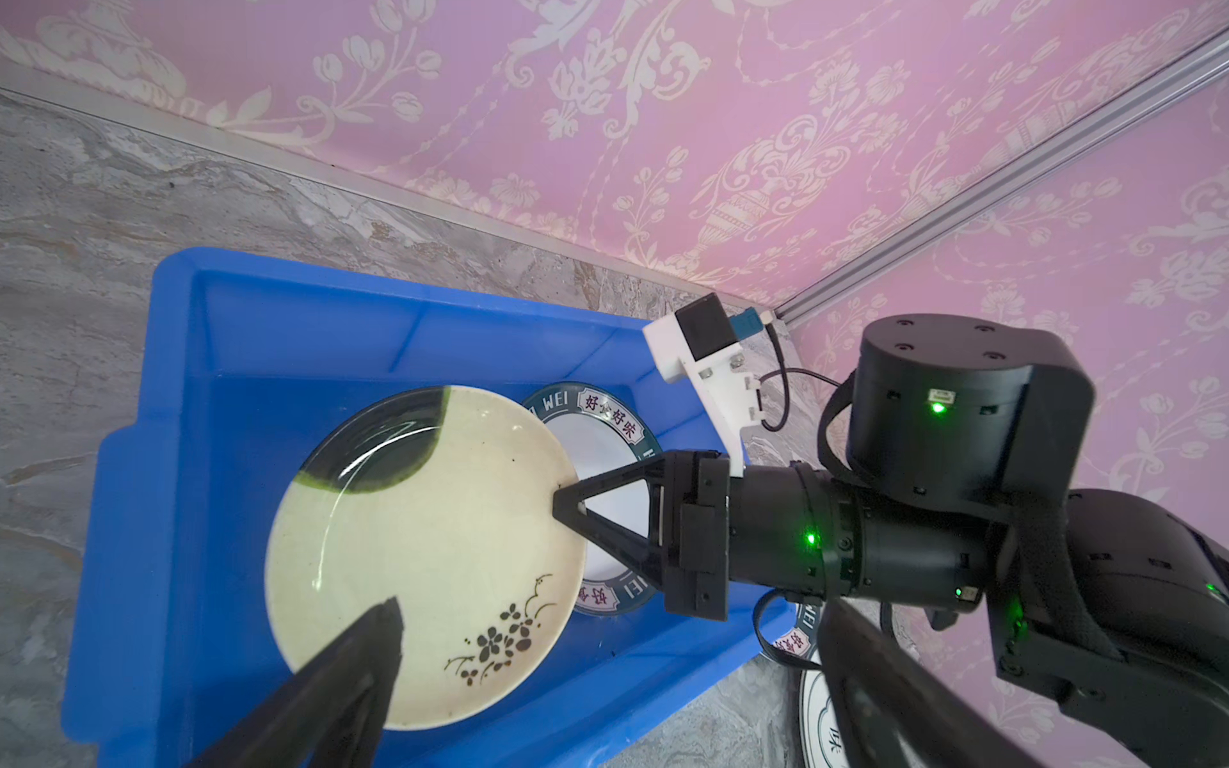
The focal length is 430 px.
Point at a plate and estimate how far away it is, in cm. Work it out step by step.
Position in the image: (416, 502)
Edges: (299, 471), (560, 632)
Size in pixels = sqrt((560 - 299)^2 + (632 - 471)^2) = 307 px
True size: about 15.0 cm
Distance = focal length * true size / size in pixels = 430 * 15.0 / 307 = 21.0 cm
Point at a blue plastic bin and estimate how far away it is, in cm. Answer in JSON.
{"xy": [279, 345], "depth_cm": 24.0}
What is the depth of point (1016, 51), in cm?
44.1
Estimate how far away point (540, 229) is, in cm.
50.2
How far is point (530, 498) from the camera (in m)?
0.257
